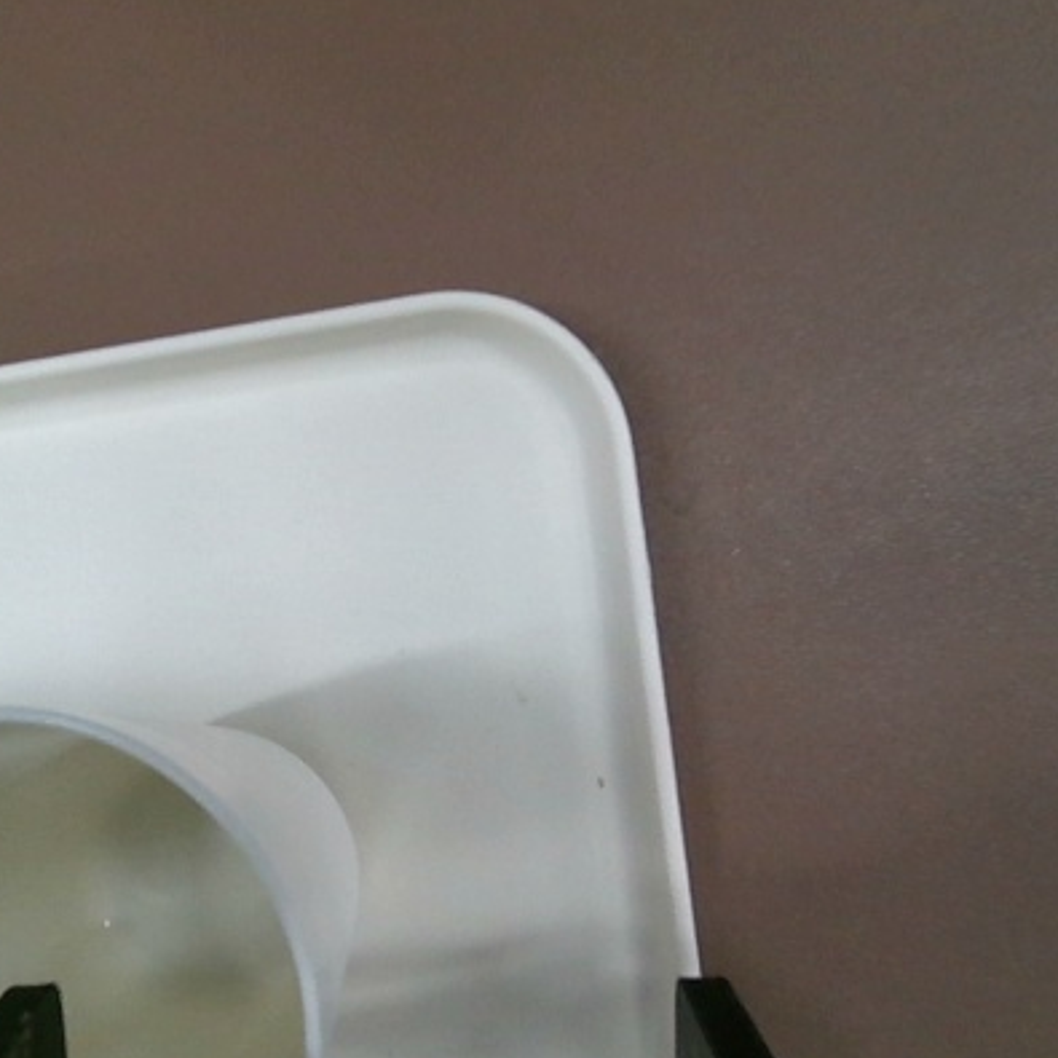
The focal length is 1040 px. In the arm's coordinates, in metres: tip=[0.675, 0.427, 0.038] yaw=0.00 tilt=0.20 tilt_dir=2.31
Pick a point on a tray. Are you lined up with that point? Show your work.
Tray: at (459, 510)
Spot straight below the gripper: (405, 937)
Offset right in the image ≈ 0.012 m
Offset up in the image ≈ 0.081 m
Image right, in the arm's axes = (cos(yaw), sin(yaw)) = (cos(0.00), sin(0.00)) = (1.000, 0.000)
Image up, in the arm's axes = (-sin(yaw), cos(yaw)) = (0.000, 1.000)
Move = offset right * image right + offset up * image up = 0.012 * (1.000, 0.000) + 0.081 * (0.000, 1.000) = (0.012, 0.081) m
Target = tip + move = (0.675, 0.427) + (0.012, 0.081) = (0.687, 0.508) m
Length of the move = sqrt(0.012^2 + 0.081^2) = 0.082 m
Lined up (within 0.02 m)? 0.082 >= 0.02, so no
